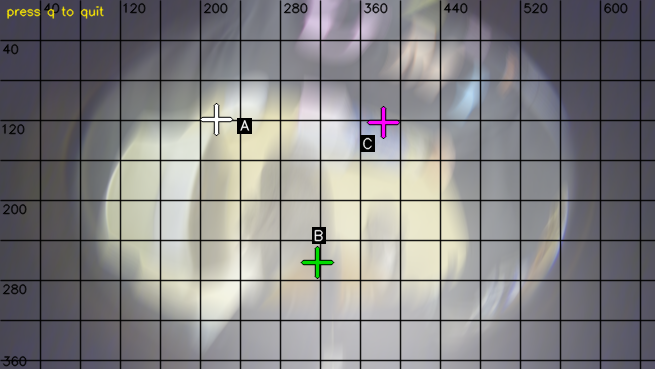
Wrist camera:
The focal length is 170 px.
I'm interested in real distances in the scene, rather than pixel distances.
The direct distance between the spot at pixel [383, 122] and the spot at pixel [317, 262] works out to eighty-six centimetres.
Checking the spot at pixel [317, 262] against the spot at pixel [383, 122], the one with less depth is the spot at pixel [317, 262].
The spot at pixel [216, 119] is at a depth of forty-one centimetres.
